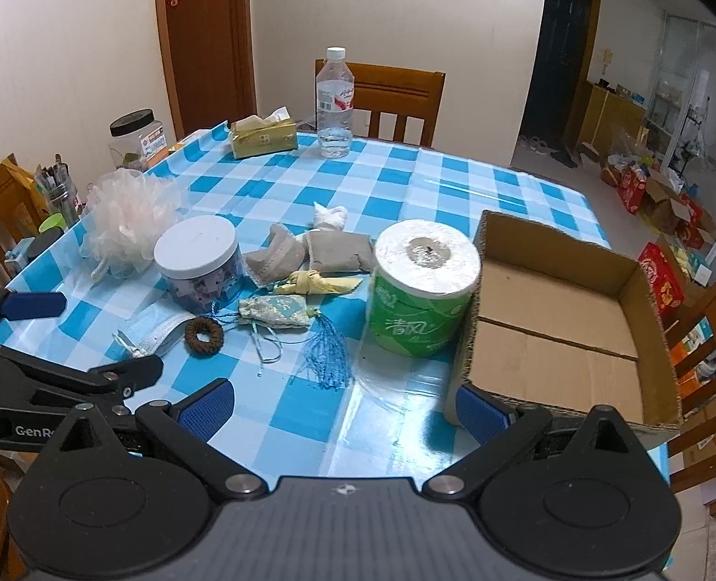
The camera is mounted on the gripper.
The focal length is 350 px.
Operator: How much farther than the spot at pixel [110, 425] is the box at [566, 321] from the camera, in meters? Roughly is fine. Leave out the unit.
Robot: 0.28
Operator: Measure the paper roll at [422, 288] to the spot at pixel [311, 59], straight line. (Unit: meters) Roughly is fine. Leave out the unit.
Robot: 2.10
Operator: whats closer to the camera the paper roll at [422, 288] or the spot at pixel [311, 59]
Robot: paper roll at [422, 288]
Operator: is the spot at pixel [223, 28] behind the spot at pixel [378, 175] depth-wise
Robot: yes
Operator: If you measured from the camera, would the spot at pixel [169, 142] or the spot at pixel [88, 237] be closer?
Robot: spot at pixel [88, 237]
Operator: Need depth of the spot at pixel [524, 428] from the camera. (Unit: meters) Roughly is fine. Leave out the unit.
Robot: 0.08
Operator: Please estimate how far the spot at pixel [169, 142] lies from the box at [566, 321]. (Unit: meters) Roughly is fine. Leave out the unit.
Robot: 1.72
